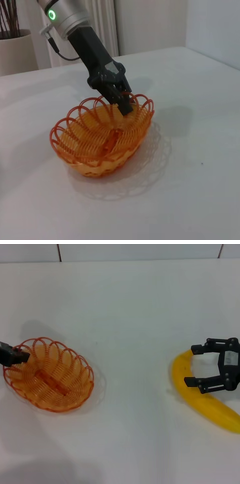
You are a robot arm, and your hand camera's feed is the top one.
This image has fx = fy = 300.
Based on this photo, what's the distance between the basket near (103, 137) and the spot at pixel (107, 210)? 13 cm
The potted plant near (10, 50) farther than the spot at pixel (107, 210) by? 154 cm
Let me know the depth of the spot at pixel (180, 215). 30 cm
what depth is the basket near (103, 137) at 43 cm
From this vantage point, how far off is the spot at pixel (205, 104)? 52 cm
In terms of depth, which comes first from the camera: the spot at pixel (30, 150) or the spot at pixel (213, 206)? the spot at pixel (213, 206)
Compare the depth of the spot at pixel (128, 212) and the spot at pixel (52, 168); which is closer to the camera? the spot at pixel (128, 212)
